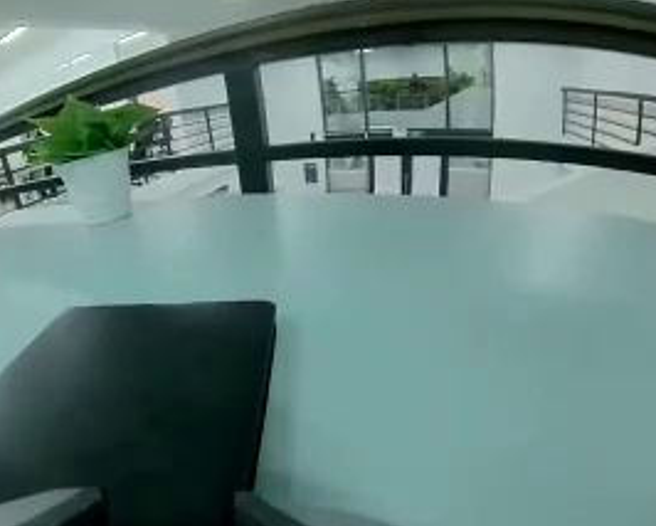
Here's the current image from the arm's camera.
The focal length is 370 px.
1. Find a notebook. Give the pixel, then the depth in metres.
(x=127, y=391), 0.124 metres
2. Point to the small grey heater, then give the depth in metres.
I can't spot any small grey heater.
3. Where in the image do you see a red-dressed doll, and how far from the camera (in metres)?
I don't see a red-dressed doll.
